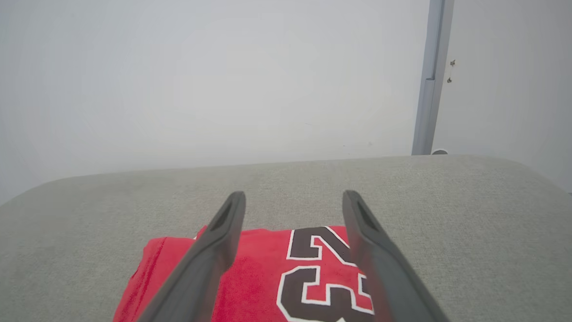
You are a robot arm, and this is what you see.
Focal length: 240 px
depth offset pixel column 303, row 60 relative to pixel column 535, row 272 = 0.333m
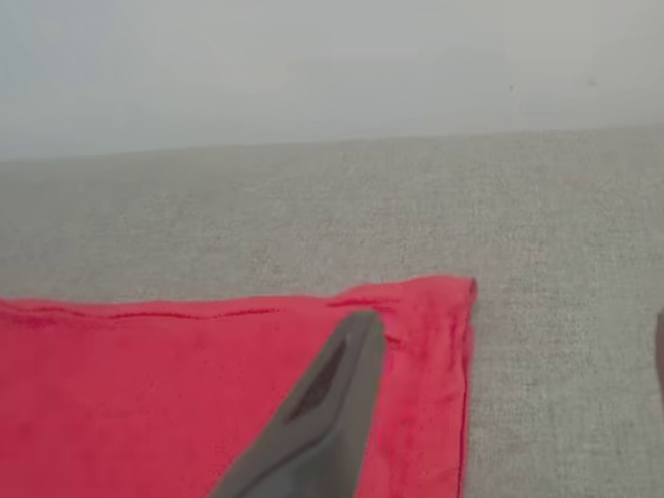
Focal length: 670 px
depth offset pixel column 48, row 109 relative to pixel column 516, row 335 = 0.393m
